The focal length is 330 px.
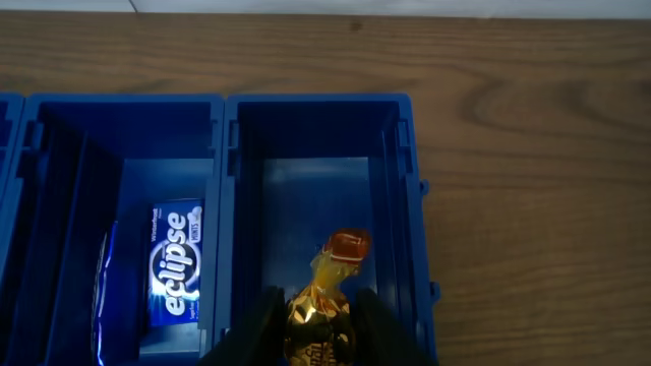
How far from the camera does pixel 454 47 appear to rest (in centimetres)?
29.4

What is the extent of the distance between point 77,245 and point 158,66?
0.503 feet

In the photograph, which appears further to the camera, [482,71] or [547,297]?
[482,71]

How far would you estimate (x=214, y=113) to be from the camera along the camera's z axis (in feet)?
0.568

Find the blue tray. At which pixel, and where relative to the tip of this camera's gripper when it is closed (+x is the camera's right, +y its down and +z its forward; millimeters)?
(316, 103), offset (-4, -75, 81)

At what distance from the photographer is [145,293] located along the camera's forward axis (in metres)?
0.203

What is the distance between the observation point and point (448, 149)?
0.267 m

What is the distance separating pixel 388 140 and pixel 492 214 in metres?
0.117

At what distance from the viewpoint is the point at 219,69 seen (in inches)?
10.71

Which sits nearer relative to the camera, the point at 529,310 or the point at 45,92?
the point at 529,310

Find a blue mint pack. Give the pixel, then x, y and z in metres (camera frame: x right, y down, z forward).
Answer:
(170, 266), at (-0.092, 0.049, 0.200)

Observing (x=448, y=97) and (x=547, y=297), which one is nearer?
(x=547, y=297)

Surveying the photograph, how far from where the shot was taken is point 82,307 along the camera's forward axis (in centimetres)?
19.4

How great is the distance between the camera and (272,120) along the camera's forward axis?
0.193m

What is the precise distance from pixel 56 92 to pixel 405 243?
0.932 ft

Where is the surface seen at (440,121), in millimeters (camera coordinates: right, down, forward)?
(96, -53, 273)

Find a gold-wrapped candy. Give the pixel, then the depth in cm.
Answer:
(328, 290), 8.3 cm

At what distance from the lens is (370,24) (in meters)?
0.294

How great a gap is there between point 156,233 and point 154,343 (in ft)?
0.223

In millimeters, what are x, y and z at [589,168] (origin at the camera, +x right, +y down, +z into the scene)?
(218, -15, 271)
